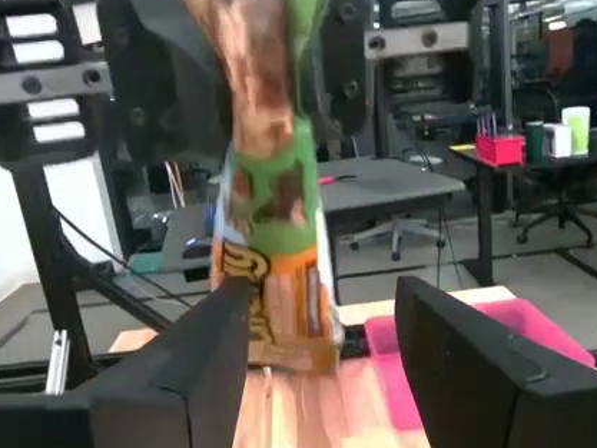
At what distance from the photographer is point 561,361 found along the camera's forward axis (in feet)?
0.219

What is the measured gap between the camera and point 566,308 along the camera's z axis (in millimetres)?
2474

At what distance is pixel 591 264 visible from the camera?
9.592ft

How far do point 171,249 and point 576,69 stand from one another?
3.284 meters

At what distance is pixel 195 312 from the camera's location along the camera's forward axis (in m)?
0.083

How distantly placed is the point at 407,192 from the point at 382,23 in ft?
3.456

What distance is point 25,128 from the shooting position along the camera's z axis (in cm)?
16.1

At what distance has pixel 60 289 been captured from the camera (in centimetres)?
70.4

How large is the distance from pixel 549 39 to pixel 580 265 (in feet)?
5.397

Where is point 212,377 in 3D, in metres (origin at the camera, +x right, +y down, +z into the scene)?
(-0.013, 0.023, 0.069)

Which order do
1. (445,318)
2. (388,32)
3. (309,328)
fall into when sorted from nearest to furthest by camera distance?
1. (445,318)
2. (309,328)
3. (388,32)

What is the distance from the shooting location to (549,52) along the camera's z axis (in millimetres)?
3366

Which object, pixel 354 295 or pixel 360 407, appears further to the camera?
pixel 354 295

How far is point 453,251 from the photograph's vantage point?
3384mm

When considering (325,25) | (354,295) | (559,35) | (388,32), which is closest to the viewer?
(325,25)

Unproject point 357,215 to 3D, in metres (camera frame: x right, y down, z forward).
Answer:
(0.143, -0.022, 1.154)

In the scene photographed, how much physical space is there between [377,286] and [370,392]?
2.411 metres

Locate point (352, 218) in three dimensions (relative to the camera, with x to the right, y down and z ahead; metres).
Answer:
(0.133, -0.015, 1.156)

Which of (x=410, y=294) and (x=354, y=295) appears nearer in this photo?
(x=410, y=294)

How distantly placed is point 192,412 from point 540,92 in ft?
12.299

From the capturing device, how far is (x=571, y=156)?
7.588 feet

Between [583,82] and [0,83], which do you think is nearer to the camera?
[0,83]

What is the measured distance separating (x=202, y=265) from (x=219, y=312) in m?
1.060
